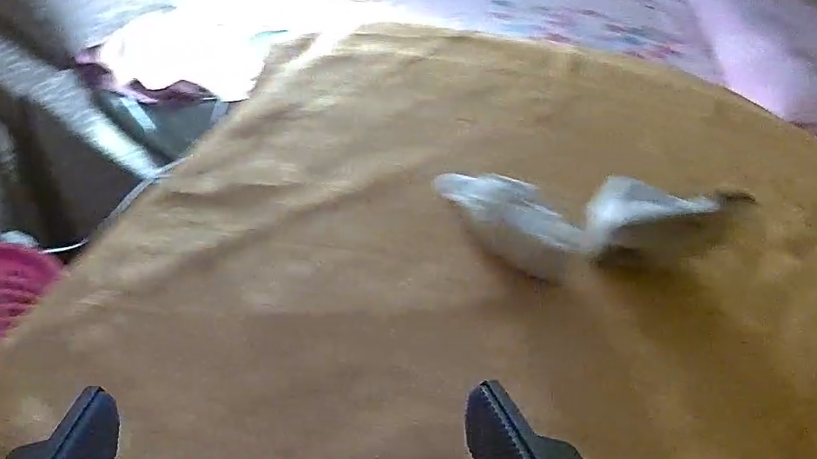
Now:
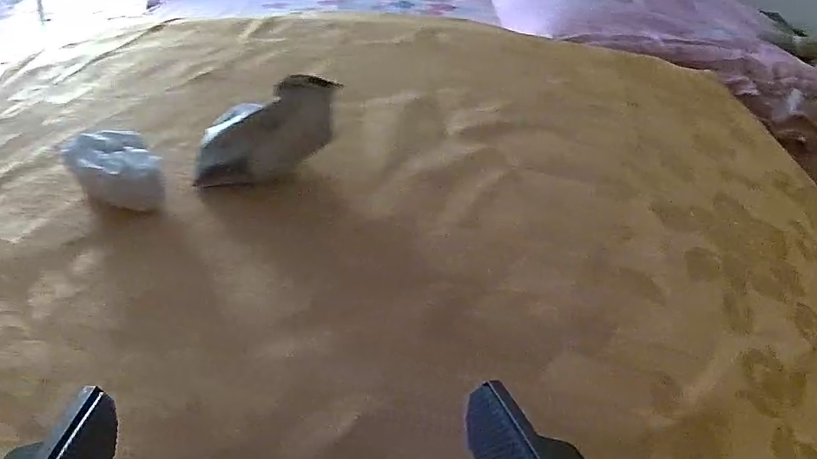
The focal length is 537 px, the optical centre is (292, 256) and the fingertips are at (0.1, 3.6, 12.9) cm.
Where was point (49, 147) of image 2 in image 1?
[396, 166]
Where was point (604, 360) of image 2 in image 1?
out of view
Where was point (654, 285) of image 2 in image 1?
out of view
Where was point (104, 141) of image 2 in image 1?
[518, 194]
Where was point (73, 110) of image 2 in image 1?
[403, 123]
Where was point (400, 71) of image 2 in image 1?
[716, 153]
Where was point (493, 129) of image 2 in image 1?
[803, 244]
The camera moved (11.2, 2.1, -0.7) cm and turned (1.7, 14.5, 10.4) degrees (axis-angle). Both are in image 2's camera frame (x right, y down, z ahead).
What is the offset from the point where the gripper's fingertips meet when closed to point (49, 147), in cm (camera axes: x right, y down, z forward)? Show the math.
In image 1: (396, 166)
Lens distortion: too large to triangulate
Estimated depth: about 27.0 cm
Right of the camera: about -13.4 cm
Down from the camera: about -6.0 cm
From the fingertips = (right, down, depth) - fingertips = (-13.4, -6.0, 27.0) - (0.1, 3.6, 12.9) = (-13.5, -9.6, 14.1) cm
Between the fingers? no
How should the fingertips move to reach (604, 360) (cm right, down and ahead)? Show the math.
In image 1: out of view, so can't triangulate
Estimated depth: about 15.2 cm
Right of the camera: about 10.2 cm
Down from the camera: about 3.4 cm
From the fingertips = (right, down, depth) - fingertips = (10.2, 3.4, 15.2) - (0.1, 3.6, 12.9) = (10.1, -0.2, 2.3) cm
Between the fingers? no
